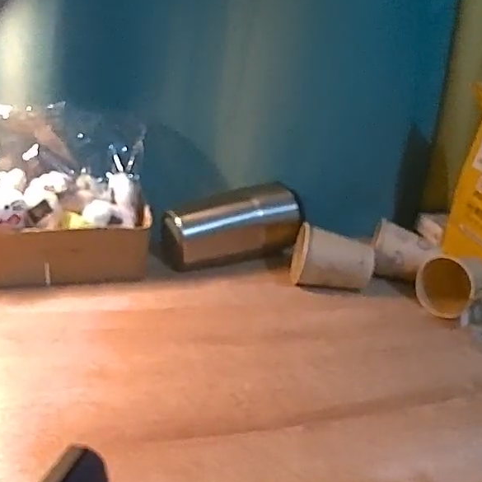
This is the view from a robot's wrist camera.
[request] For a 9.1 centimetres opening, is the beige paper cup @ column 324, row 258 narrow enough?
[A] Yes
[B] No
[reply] [A] Yes
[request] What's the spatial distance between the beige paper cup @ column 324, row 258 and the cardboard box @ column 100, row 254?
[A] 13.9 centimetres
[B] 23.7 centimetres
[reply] [B] 23.7 centimetres
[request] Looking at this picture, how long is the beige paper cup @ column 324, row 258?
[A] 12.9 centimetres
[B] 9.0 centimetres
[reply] [B] 9.0 centimetres
